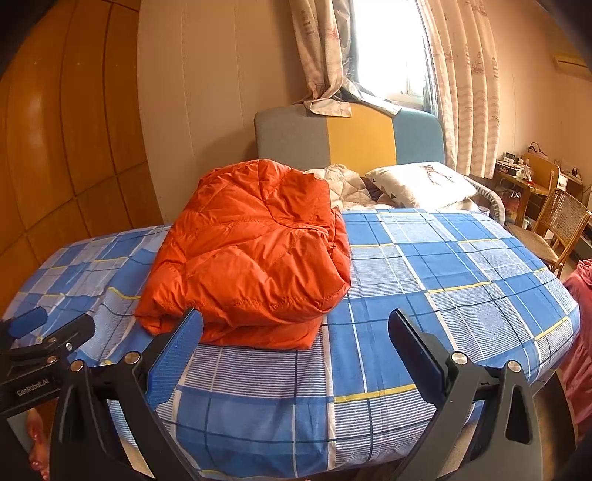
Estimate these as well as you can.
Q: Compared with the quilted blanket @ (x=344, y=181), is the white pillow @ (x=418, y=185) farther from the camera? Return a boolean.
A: false
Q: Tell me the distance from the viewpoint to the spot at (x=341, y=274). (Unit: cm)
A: approx. 22.3 cm
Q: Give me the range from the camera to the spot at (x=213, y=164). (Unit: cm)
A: approx. 146.5 cm
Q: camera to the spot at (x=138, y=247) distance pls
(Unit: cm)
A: approx. 51.1 cm
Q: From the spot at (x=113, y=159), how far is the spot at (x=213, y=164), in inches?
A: approx. 28.9 in
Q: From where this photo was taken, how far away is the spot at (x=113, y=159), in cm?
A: approx. 101.5 cm
